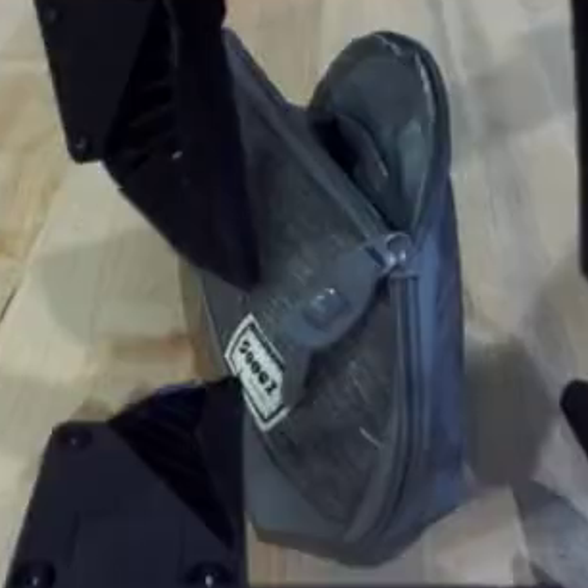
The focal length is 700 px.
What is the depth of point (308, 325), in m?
0.204
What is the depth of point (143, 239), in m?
0.351
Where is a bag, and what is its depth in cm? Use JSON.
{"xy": [335, 341], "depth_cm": 19.9}
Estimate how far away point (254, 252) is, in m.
0.215
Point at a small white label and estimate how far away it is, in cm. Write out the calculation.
Pixel: (254, 360)
Opposite edges: (238, 327), (282, 419)
Size in the image = √((282 − 238)² + (419 − 327)²) = 102 px
Physical size ≈ 3.5 cm
Depth = focal length × physical size ÷ size in the image = 700 × 3.5 ÷ 102 = 24.0 cm
